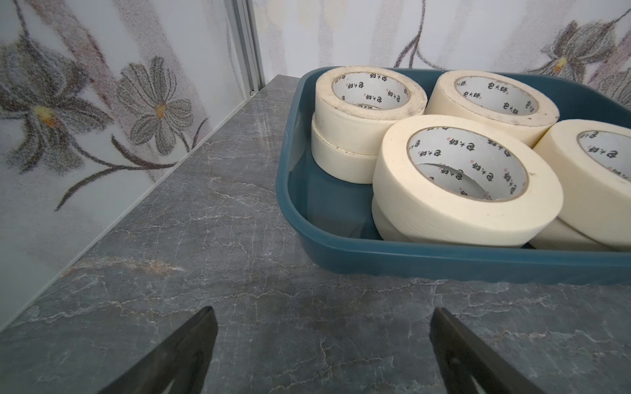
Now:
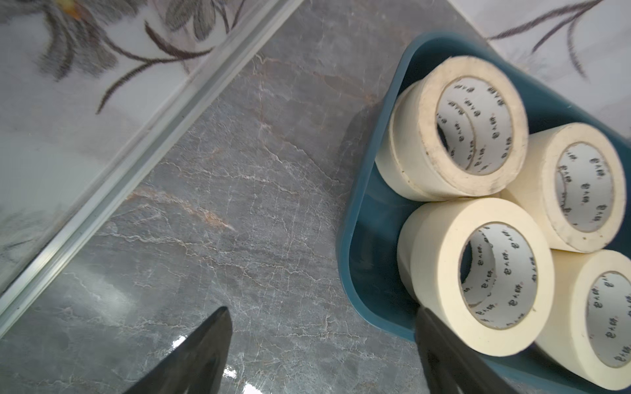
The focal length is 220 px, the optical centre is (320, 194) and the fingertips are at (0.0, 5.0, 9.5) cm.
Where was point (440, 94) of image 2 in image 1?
[331, 83]
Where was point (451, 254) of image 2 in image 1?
[395, 155]
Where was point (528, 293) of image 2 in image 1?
[515, 167]
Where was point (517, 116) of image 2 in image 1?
[401, 78]
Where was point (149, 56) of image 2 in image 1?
[114, 162]
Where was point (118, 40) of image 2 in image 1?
[86, 146]
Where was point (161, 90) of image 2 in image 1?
[124, 193]
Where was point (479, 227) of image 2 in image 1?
[415, 135]
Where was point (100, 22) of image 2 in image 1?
[71, 131]
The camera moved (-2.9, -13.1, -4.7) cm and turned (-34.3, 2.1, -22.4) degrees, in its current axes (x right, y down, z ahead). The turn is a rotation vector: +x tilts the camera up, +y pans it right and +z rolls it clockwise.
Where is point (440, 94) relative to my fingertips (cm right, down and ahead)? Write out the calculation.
Same point in image 1: (331, 83)
Lens distortion: small
Corrected for the turn = (331, 83) rotated by (34.3, -2.1, 22.4) degrees = (442, -166)
Parallax in y = -166 − 94 = -260 px
Pixels from centre = -166 − 194 = -360 px
Depth = (focal length × move down − pixels from centre × move ahead) ÷ parallax = (220 × (-13.1) − (-360) × (-4.7)) ÷ (-260) = (-2882 − 1692) ÷ (-260) = -4574 ÷ (-260) = 17.6 cm
Right of the camera ≈ 9.5 cm
Down from the camera ≈ -7.5 cm
Offset = (right, down, depth) − fingertips = (9.5, -7.5, 17.6) − (0.0, 5.0, 9.5) = (9.5, -12.5, 8.1) cm
Would the fingertips close on that exact spot? no
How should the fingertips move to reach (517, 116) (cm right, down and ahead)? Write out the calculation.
Same point in image 1: (401, 78)
Lens distortion: small
Corrected for the turn = (401, 78) rotated by (34.3, -2.1, 22.4) degrees = (547, -111)
Parallax in y = -111 − 116 = -227 px
Pixels from centre = -111 − 194 = -305 px
Depth = (focal length × move down − pixels from centre × move ahead) ÷ parallax = (220 × (-13.1) − (-305) × (-4.7)) ÷ (-227) = (-2882 − 1433.5) ÷ (-227) = -4315.5 ÷ (-227) = 19.0 cm
Right of the camera ≈ 17.0 cm
Down from the camera ≈ -6.3 cm
Offset = (right, down, depth) − fingertips = (17.0, -6.3, 19.0) − (0.0, 5.0, 9.5) = (17.0, -11.3, 9.5) cm
Would the fingertips close on that exact spot? no
